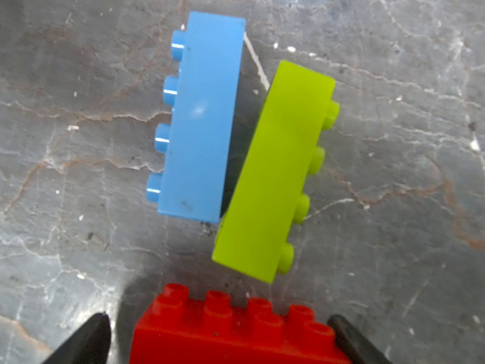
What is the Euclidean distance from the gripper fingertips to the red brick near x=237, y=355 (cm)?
Approximately 2.2 cm.
